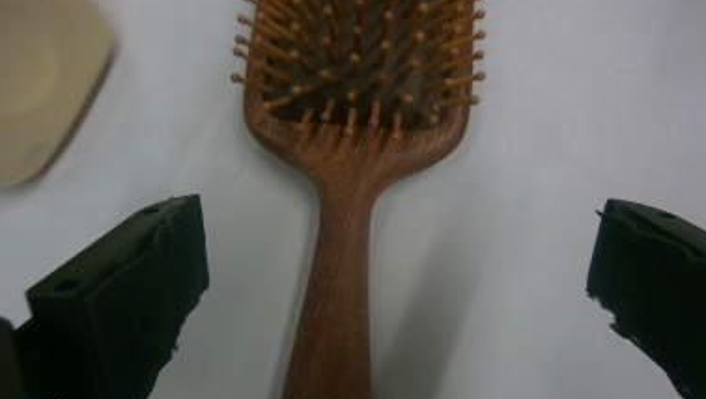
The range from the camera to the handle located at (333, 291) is 132 mm.
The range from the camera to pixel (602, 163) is 155 mm.
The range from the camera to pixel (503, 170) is 155 mm.
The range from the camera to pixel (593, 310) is 144 mm.
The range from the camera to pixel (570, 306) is 144 mm.
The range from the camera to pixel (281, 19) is 144 mm.
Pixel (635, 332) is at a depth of 77 mm.
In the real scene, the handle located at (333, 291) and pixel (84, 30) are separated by 130 mm, point to point.
